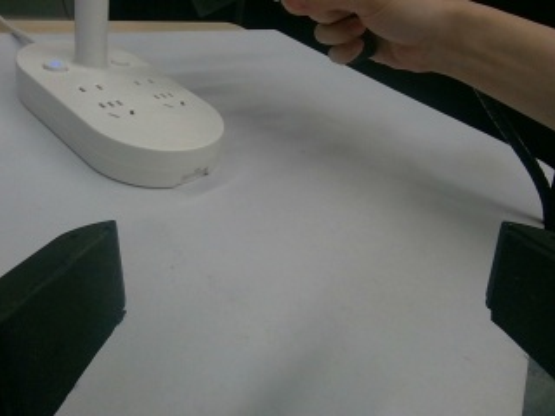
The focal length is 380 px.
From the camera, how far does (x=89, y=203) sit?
0.218 meters

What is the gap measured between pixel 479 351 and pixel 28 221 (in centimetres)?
26.3

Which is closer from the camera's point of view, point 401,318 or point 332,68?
point 401,318

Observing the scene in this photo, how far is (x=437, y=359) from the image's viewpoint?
0.207m

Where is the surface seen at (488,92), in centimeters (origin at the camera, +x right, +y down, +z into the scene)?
(16.6, -9.1, 29.9)

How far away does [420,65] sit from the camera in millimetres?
306

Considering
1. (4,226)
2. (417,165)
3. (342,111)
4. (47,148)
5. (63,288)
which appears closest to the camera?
(63,288)

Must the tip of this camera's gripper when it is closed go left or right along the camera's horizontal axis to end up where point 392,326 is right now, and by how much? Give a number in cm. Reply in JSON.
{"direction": "right", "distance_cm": 5.8}

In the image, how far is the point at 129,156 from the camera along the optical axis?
0.227m

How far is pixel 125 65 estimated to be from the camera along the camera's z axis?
306 mm

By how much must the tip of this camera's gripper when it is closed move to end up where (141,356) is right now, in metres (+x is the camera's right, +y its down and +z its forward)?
(-0.066, 0.056, 0.046)

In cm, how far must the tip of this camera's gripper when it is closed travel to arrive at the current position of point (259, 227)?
13.5

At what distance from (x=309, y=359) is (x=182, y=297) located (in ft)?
0.229

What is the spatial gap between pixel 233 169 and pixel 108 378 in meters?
0.175

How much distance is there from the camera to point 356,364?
0.189 m

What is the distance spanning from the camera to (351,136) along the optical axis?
40.2 cm

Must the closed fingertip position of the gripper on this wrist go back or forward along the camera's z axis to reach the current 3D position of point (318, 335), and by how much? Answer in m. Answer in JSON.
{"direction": "forward", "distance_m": 0.082}

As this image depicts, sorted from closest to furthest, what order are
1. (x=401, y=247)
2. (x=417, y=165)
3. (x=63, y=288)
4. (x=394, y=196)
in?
(x=63, y=288)
(x=401, y=247)
(x=394, y=196)
(x=417, y=165)

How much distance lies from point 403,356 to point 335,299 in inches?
1.82

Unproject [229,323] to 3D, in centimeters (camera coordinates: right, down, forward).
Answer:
(-2.4, 5.7, 18.5)

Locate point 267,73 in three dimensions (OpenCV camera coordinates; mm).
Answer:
(-12, -170, 477)

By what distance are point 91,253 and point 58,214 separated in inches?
6.10

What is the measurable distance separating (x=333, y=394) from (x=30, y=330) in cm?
14.7

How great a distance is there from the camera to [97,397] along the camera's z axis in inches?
5.63

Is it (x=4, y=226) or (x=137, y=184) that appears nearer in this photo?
(x=4, y=226)

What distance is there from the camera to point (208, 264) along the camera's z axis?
0.210m

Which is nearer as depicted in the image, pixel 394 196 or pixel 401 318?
pixel 401 318
